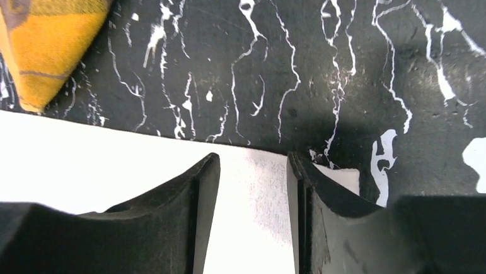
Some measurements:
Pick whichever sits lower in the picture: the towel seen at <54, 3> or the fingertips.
the fingertips
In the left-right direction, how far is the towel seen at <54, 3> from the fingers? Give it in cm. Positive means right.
-15
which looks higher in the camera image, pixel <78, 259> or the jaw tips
the jaw tips
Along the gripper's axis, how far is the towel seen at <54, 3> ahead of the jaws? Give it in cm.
13
